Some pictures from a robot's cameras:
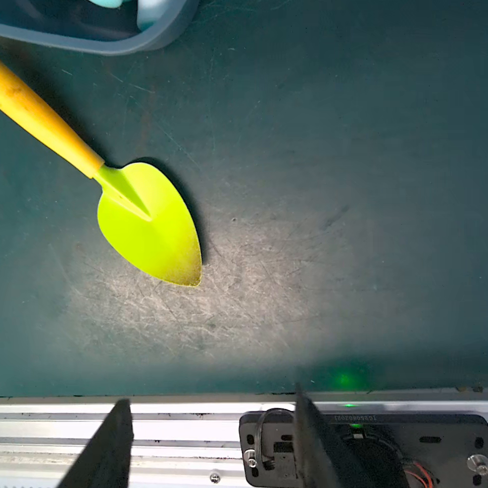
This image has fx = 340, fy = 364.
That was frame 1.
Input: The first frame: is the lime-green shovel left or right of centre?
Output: left
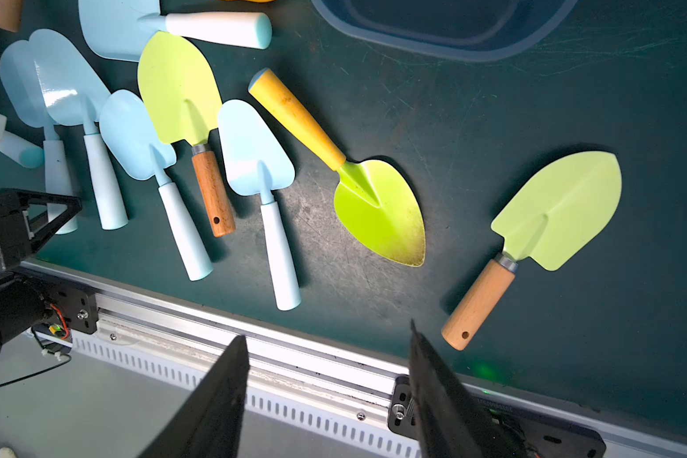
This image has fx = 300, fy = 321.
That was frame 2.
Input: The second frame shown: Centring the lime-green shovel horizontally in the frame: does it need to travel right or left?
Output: left
